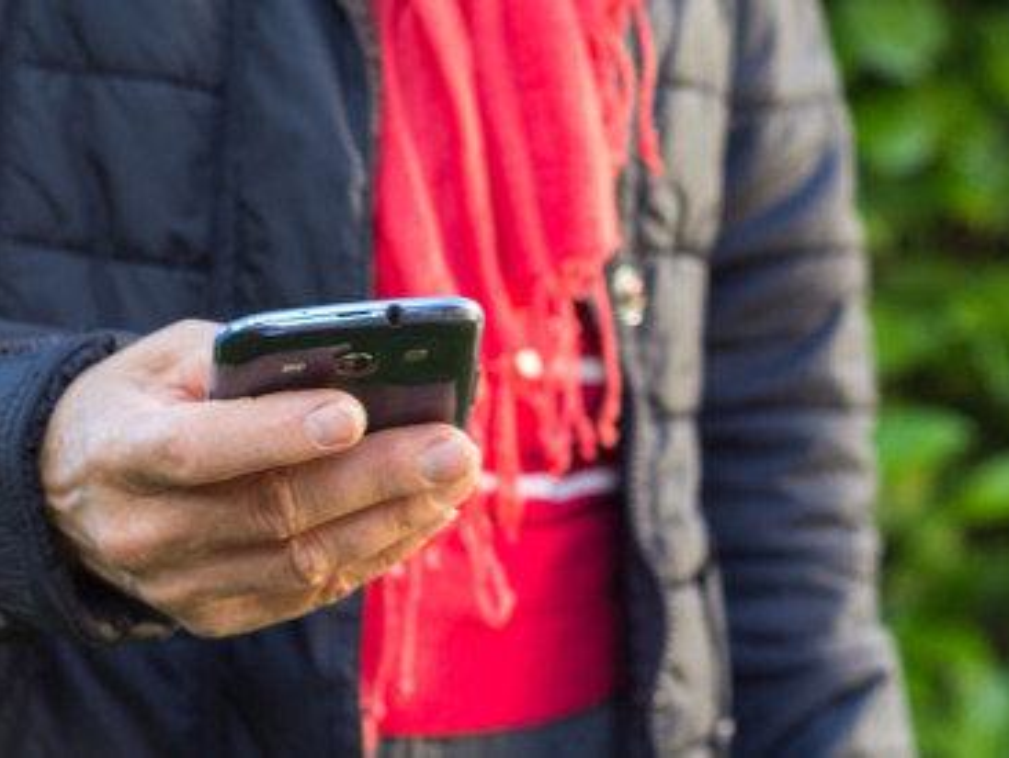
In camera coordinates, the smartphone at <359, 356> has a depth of 0.68 metres.
